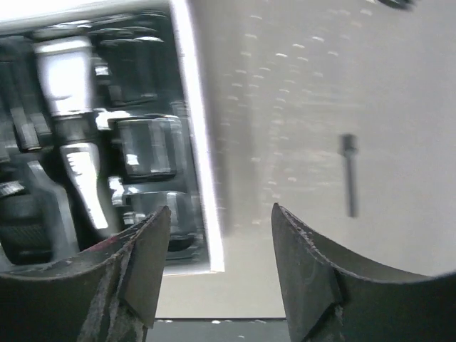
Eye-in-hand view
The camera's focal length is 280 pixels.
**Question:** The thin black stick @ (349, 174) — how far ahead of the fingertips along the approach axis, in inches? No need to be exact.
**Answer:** 3

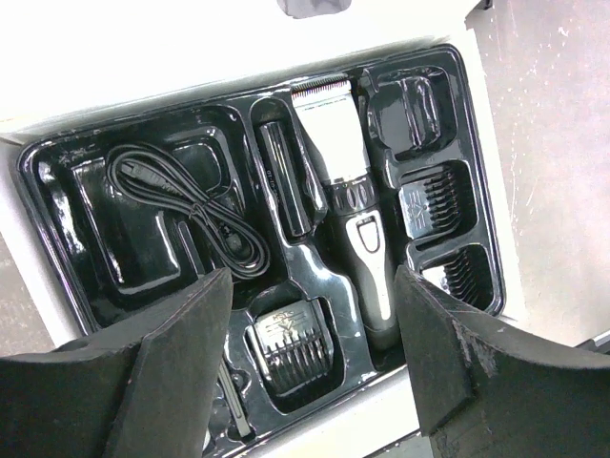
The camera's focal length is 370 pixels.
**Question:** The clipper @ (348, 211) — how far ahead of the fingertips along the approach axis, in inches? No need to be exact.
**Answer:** 3

